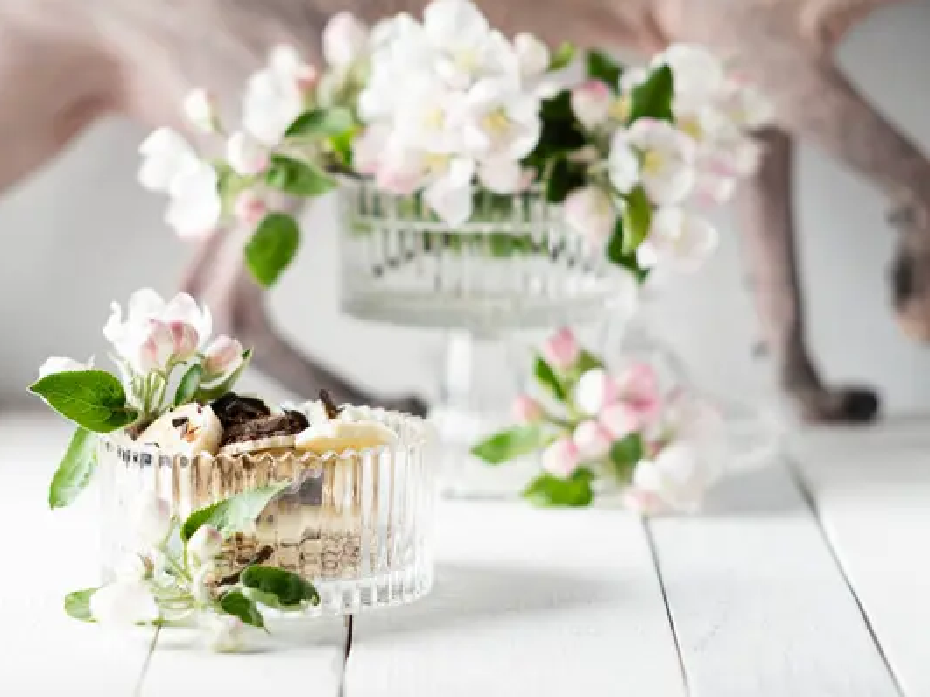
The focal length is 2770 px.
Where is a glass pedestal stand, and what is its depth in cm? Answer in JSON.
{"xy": [477, 307], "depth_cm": 111.8}
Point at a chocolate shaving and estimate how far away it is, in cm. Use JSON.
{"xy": [265, 428], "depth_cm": 90.0}
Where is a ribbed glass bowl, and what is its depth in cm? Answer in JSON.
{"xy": [302, 524], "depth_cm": 89.0}
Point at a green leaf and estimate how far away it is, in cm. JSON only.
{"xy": [233, 510], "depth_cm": 86.1}
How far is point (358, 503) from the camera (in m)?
0.898
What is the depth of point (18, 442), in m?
1.192
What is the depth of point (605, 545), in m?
1.007
